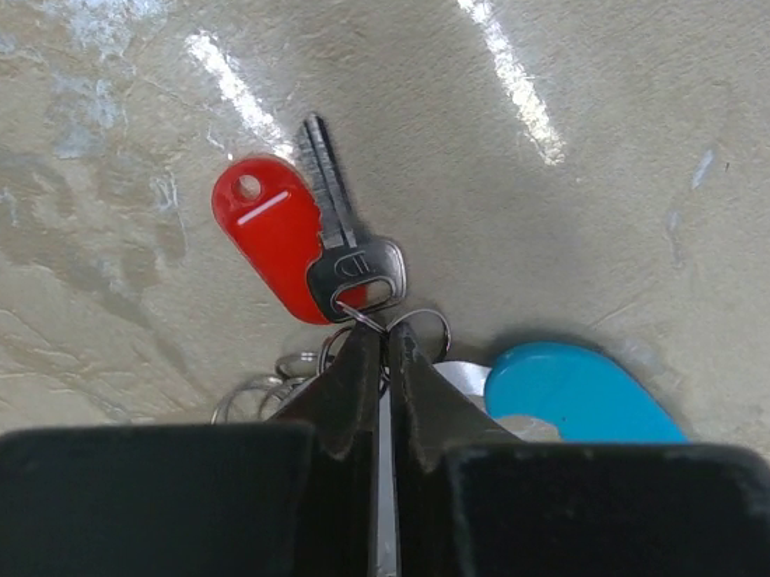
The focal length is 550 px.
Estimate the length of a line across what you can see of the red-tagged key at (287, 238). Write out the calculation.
True size ≈ 2.2 cm
Edges: (253, 265), (319, 213)
Size in the image = sqrt((319 - 253)^2 + (265 - 213)^2) = 84 px
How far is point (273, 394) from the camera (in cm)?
16.4
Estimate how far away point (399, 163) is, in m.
0.129
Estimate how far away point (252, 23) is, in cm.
11.3
